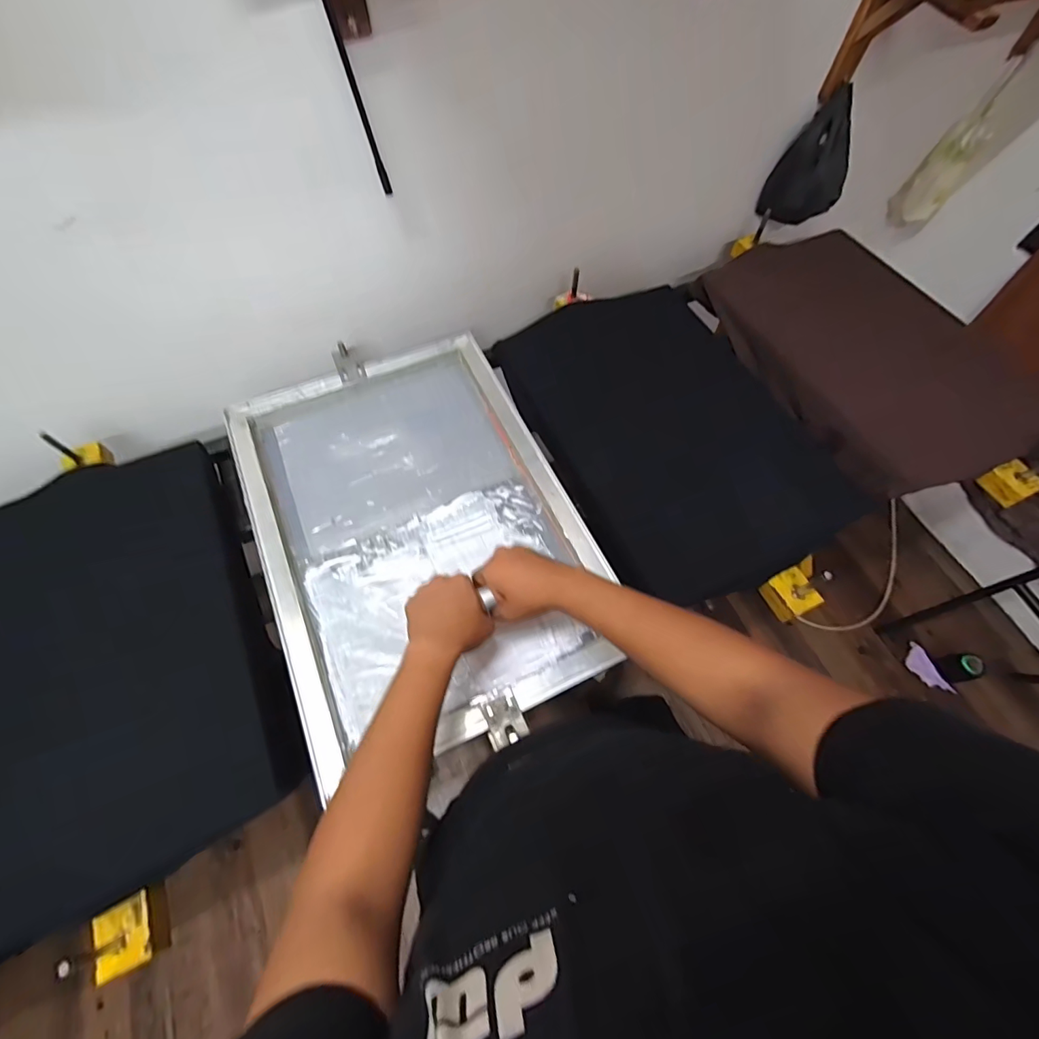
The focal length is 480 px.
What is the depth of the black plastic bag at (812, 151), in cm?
101.0
